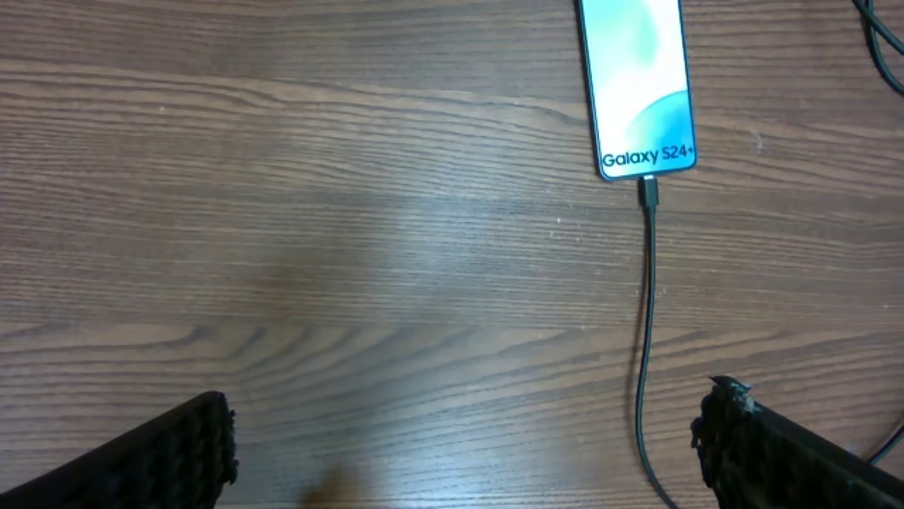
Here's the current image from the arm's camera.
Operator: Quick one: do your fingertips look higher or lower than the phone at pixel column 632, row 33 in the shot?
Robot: lower
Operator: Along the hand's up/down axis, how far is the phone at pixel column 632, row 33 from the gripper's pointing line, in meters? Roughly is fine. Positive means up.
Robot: 0.07
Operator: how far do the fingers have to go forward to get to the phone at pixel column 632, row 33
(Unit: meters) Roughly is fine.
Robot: 0.29
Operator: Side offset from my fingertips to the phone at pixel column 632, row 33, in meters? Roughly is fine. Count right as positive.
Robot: 0.13
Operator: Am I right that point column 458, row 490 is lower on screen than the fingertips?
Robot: yes
